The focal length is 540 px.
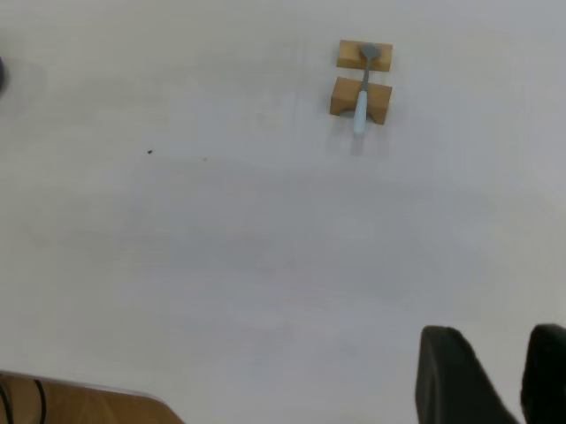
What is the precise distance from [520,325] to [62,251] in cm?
41.9

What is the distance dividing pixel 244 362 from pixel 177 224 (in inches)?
5.92

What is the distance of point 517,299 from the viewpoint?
0.48 metres

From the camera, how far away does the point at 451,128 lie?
577 mm

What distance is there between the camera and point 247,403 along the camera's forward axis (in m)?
0.44

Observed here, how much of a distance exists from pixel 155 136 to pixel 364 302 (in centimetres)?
28.0

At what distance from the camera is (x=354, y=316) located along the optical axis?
0.48 metres

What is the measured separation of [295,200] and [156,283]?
15.6cm

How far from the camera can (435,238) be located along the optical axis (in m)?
0.51

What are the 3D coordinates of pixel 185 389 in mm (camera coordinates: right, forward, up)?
(-77, 446, -143)

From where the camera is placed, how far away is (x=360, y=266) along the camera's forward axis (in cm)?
50.0

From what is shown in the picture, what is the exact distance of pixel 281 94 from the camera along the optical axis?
602 millimetres

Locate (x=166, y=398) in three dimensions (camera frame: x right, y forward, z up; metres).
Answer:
(-0.091, 0.443, -0.149)

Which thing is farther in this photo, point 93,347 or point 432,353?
point 93,347

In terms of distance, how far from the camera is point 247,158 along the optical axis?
56.0 cm

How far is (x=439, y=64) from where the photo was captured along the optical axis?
622 millimetres

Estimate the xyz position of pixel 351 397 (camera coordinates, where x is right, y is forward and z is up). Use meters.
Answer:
(0.060, 0.442, -0.148)

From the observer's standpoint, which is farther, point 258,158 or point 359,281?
point 258,158

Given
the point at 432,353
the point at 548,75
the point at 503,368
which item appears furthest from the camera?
the point at 548,75

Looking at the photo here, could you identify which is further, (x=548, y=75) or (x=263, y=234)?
(x=548, y=75)

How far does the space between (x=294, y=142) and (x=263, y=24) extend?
0.592 feet

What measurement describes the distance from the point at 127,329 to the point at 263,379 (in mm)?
126

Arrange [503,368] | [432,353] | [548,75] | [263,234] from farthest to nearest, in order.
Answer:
[548,75], [263,234], [503,368], [432,353]
